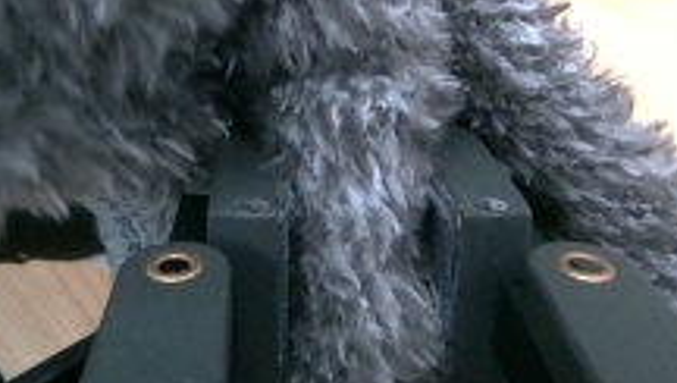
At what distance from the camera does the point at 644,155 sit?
0.098 metres

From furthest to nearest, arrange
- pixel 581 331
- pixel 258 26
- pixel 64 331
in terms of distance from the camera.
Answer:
pixel 64 331 → pixel 258 26 → pixel 581 331

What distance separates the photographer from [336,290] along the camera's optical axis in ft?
0.263

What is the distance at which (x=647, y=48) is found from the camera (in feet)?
0.621

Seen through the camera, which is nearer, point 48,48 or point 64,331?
point 48,48

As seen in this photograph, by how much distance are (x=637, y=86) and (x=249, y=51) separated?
0.430 feet

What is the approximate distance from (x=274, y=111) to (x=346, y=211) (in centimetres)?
1.8

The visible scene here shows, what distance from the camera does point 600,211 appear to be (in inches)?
3.70

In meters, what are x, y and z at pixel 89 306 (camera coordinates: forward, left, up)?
(0.167, 0.061, -0.028)

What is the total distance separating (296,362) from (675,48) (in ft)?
0.508

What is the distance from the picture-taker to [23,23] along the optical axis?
0.072 m

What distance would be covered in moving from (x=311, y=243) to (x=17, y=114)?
0.038m

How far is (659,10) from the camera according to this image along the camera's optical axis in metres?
0.195

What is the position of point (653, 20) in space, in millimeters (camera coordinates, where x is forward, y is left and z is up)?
(193, -88, 48)

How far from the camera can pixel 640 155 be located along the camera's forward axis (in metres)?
0.098

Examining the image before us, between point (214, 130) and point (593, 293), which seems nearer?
point (593, 293)

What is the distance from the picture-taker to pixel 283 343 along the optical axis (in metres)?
0.082

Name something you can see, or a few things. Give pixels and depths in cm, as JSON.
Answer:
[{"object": "grey cloth", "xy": [249, 10], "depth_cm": 8.7}]
